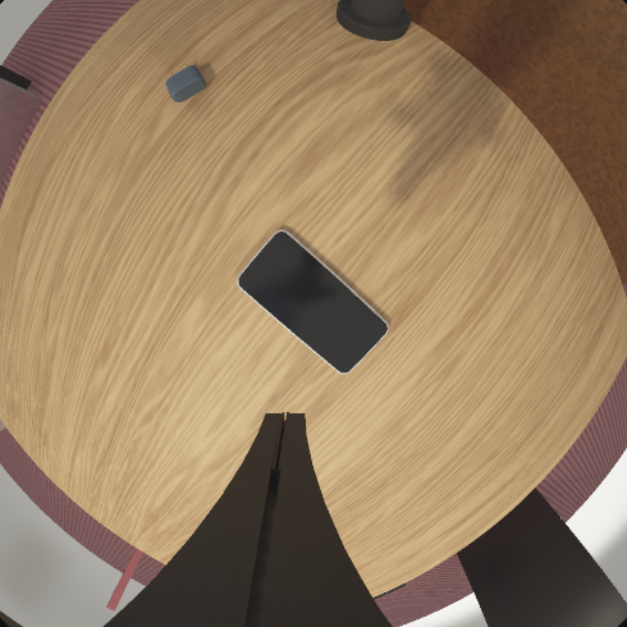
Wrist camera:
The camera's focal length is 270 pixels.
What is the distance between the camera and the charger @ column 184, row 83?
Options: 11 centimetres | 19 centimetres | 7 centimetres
19 centimetres
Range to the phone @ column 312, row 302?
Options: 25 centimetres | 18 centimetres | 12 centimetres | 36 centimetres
25 centimetres
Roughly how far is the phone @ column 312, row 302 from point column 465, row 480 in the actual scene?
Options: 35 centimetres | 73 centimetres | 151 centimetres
35 centimetres
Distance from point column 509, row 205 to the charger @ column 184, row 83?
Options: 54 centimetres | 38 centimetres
38 centimetres
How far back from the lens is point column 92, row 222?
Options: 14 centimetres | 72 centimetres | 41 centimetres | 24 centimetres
24 centimetres
